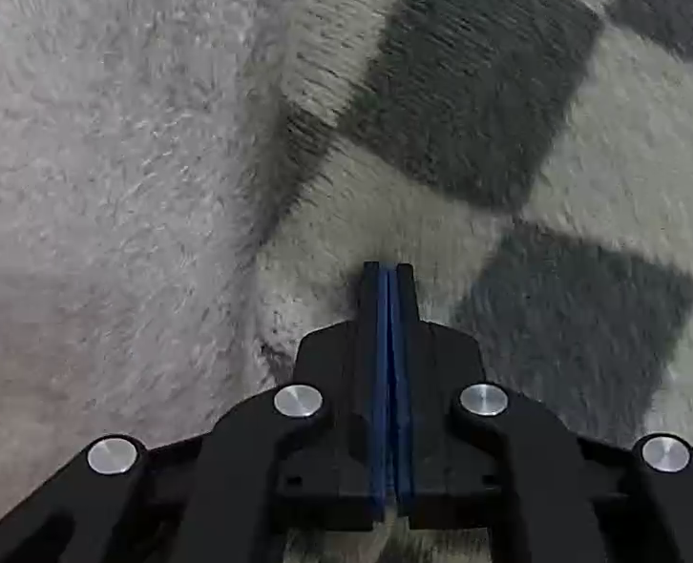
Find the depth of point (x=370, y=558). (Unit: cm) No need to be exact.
12
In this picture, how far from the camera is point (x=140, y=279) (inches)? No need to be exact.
5
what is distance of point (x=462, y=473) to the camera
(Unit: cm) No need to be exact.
8
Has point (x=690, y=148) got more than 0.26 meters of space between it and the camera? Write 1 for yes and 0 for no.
0
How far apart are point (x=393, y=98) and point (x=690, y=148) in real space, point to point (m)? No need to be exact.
0.07
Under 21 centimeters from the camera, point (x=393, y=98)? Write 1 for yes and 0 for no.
1
